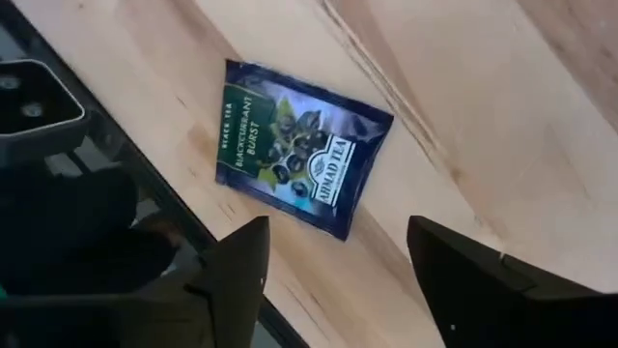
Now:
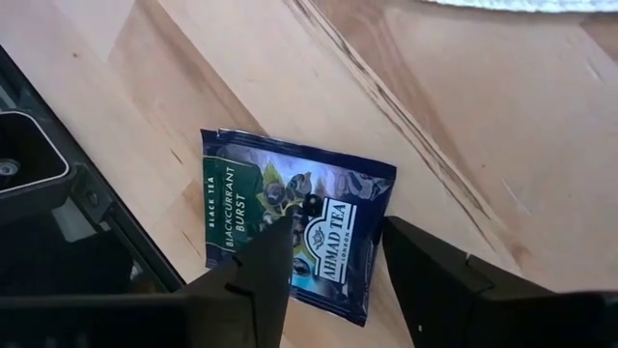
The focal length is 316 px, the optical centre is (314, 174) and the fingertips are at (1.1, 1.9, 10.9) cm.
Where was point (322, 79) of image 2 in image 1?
[305, 30]
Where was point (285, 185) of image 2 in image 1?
[296, 119]
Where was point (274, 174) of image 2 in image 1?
[288, 108]
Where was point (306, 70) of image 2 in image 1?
[292, 21]
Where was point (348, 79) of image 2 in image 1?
[325, 32]
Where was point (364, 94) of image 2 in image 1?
[339, 44]
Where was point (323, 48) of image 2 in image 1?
[305, 5]
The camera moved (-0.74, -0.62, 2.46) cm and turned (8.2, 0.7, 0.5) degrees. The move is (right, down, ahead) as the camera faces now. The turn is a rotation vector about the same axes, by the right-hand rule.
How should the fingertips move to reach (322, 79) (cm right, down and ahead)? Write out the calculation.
Match in image 1: (305, 30)
Lens distortion: small
Without the rotation = (305, 30) rotated by (-8.2, -0.7, -0.5) degrees = (301, 82)
Disparity in x = 301 − 322 = -21 px
Pixels from centre = 301 − 314 = -13 px
Depth = (focal length × move right − pixels from centre × move ahead) ÷ disparity = (316 × (-0.74) − (-13) × 2.46) ÷ (-21) = (-233.84 − (-31.98)) ÷ (-21) = -201.86 ÷ (-21) = 9.6 cm
Right of the camera = (x − centre x) × depth ÷ focal length = (322 − 314) × 9.6 ÷ 316 = 0.2 cm
Down from the camera = (y − centre y) × depth ÷ focal length = (79 − 174) × 9.6 ÷ 316 = -2.9 cm
From the fingertips = (right, down, depth) − fingertips = (0.2, -2.9, 9.6) − (1.1, 1.9, 10.9) = (-0.9, -4.8, -1.3) cm
Between the fingers? no
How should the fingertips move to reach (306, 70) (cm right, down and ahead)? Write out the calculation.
Match in image 1: (292, 21)
Lens distortion: small
Without the rotation = (292, 21) rotated by (-8.2, -0.7, -0.5) degrees = (288, 74)
Disparity in x = 288 − 306 = -18 px
Pixels from centre = 288 − 314 = -26 px
Depth = (focal length × move right − pixels from centre × move ahead) ÷ disparity = (316 × (-0.74) − (-26) × 2.46) ÷ (-18) = (-233.84 − (-63.96)) ÷ (-18) = -169.88 ÷ (-18) = 9.4 cm
Right of the camera = (x − centre x) × depth ÷ focal length = (306 − 314) × 9.4 ÷ 316 = -0.2 cm
Down from the camera = (y − centre y) × depth ÷ focal length = (70 − 174) × 9.4 ÷ 316 = -3.1 cm
From the fingertips = (right, down, depth) − fingertips = (-0.2, -3.1, 9.4) − (1.1, 1.9, 10.9) = (-1.3, -5.0, -1.5) cm
Between the fingers? no
